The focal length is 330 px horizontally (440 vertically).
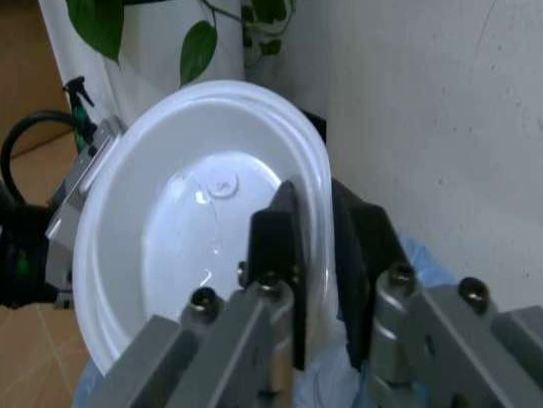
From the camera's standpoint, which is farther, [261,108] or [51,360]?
[51,360]

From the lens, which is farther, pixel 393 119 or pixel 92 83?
pixel 92 83

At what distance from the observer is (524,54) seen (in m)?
0.209

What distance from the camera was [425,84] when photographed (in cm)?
25.6

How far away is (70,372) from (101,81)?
0.711 metres

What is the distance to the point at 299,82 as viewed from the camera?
110.6 cm

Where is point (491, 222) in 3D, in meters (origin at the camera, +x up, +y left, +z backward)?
(-0.012, -0.183, -0.267)

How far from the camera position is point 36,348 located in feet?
2.283

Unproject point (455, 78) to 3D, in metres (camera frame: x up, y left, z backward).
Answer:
(0.070, -0.138, -0.239)

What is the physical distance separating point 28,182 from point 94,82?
1.137ft

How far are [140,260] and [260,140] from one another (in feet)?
0.242

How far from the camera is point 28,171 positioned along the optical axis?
1148 mm

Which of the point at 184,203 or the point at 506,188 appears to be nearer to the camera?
the point at 184,203

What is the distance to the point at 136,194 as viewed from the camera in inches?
6.36

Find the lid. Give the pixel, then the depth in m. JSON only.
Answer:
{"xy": [195, 222], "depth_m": 0.158}

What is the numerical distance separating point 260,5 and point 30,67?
98.0 centimetres

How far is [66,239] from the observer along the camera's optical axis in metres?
0.272

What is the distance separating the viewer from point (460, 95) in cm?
24.1
